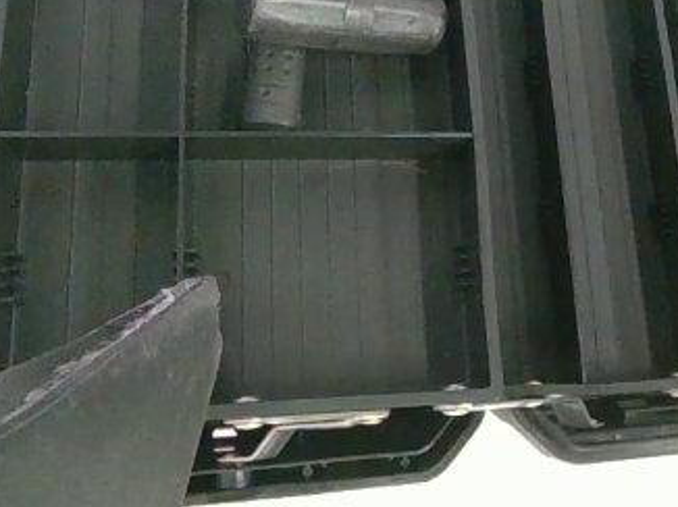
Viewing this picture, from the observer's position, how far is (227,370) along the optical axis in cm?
27.1

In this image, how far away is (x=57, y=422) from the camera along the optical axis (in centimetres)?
9.7

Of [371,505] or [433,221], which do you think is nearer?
[433,221]

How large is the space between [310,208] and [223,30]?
0.07 m

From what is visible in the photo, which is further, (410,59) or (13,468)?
(410,59)

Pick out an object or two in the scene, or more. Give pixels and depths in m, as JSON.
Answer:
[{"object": "grey hammer", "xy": [344, 15], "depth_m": 0.265}]

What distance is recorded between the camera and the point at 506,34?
0.36 metres

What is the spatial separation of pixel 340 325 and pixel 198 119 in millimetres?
86

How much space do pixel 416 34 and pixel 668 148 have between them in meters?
0.14

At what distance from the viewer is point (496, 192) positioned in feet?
1.11

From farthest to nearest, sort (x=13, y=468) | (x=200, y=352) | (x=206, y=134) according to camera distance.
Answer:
1. (x=206, y=134)
2. (x=200, y=352)
3. (x=13, y=468)

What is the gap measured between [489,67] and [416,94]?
0.07 metres

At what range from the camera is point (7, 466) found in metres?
0.09

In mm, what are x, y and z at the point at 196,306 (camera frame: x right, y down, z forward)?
(-23, 9, 143)

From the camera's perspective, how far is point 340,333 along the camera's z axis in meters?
0.28

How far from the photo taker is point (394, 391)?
0.900ft

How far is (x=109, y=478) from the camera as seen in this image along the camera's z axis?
11.0 centimetres

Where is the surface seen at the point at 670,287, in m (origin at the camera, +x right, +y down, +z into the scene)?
(0.144, 0.015, 0.340)
